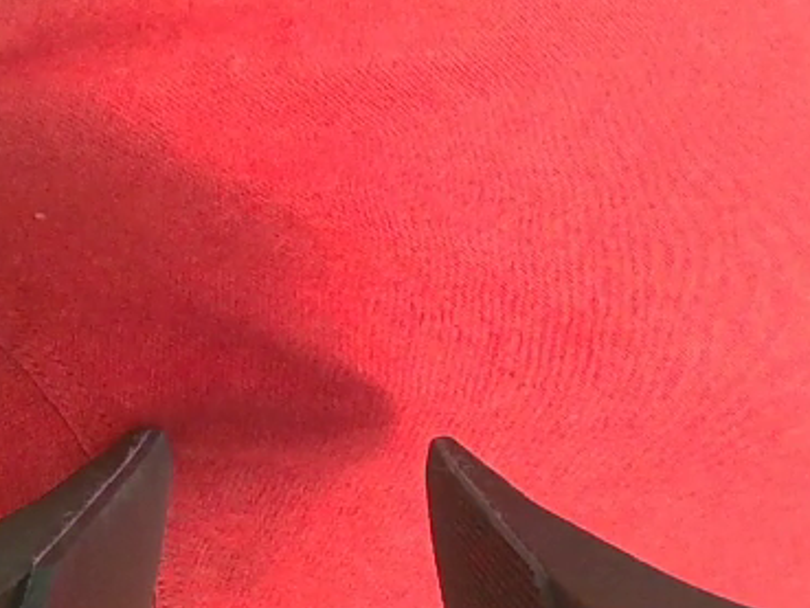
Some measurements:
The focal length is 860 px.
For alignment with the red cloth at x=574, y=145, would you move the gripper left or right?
right
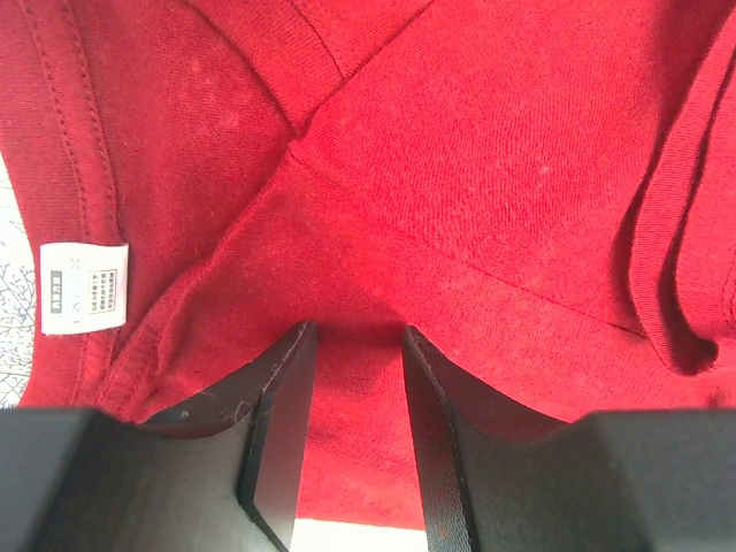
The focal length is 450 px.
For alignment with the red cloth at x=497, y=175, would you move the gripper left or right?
right
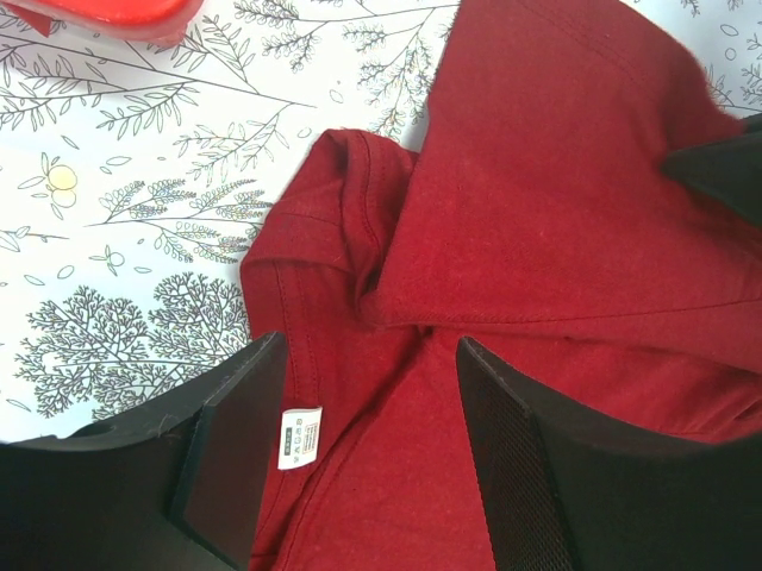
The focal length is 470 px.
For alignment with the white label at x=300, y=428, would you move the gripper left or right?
left
